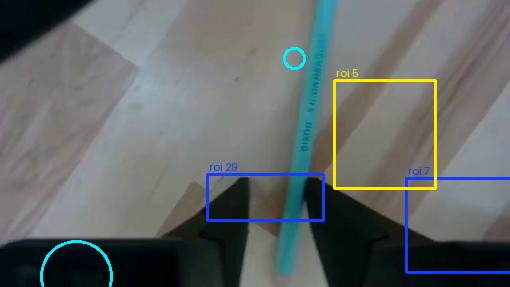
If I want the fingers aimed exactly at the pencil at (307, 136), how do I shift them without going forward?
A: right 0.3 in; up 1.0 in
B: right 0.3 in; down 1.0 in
A: right 0.3 in; up 1.0 in
